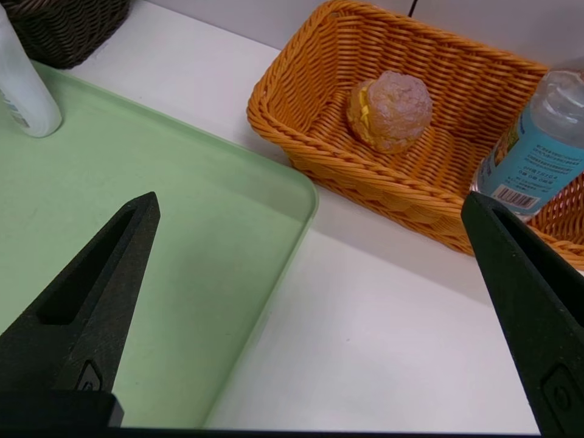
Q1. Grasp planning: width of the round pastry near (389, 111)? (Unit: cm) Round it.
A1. 7 cm.

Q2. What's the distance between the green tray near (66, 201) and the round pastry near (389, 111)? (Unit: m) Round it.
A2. 0.30 m.

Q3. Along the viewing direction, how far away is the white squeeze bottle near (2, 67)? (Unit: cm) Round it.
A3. 31 cm.

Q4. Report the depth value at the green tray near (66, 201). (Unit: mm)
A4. 346 mm.

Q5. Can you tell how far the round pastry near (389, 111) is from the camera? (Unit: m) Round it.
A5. 0.35 m.

